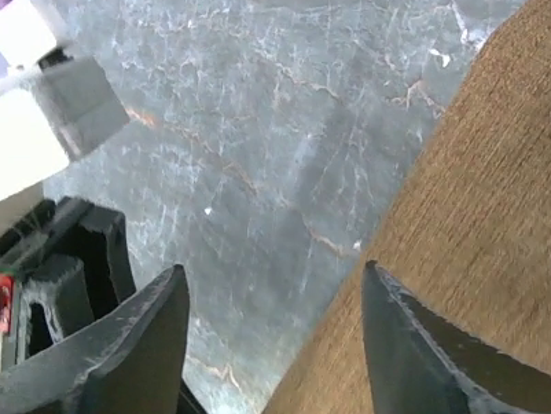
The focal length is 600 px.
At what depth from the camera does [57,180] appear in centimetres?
48.5

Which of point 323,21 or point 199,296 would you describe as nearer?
point 323,21

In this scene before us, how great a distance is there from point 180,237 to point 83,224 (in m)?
0.123

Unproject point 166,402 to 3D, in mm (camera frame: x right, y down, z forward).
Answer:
(-22, 39, 118)

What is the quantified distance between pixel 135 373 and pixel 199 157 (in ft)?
0.761

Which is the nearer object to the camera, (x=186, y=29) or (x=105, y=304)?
(x=105, y=304)

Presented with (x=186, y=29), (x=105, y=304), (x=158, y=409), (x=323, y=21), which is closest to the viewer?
(x=158, y=409)

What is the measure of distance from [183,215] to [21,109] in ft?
0.603

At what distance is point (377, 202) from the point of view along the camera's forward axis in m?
0.221

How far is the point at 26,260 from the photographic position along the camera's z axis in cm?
18.0

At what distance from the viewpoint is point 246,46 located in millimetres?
289

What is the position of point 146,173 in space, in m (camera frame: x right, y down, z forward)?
(-0.079, -0.020, 0.364)

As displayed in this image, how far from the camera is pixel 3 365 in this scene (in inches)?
7.01

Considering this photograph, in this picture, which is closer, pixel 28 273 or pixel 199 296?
pixel 28 273

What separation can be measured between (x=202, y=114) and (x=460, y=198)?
165 mm

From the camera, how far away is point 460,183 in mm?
193

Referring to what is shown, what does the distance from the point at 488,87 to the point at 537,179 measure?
0.033 m

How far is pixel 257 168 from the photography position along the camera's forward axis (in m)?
0.279

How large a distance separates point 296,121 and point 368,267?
126mm

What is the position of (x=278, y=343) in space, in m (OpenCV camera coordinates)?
(0.001, 0.060, 0.262)

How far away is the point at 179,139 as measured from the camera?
33.4 centimetres

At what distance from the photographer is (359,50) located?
232 millimetres

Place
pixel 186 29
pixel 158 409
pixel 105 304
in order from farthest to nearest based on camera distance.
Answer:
pixel 186 29
pixel 105 304
pixel 158 409
